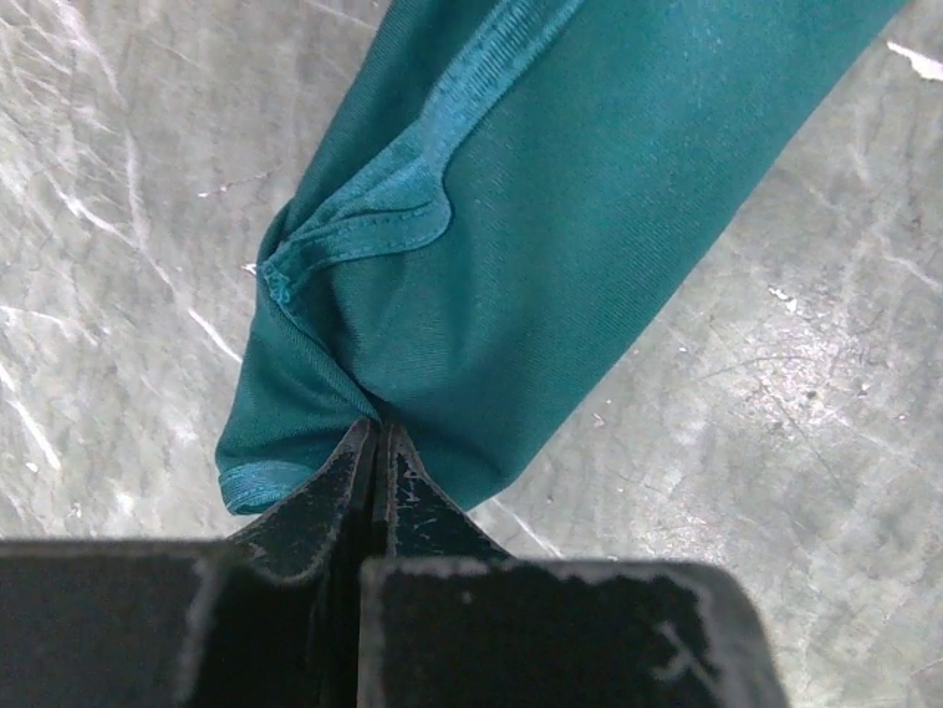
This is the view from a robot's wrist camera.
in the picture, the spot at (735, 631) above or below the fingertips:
below
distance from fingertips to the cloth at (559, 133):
7.5 cm
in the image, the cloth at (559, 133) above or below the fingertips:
above
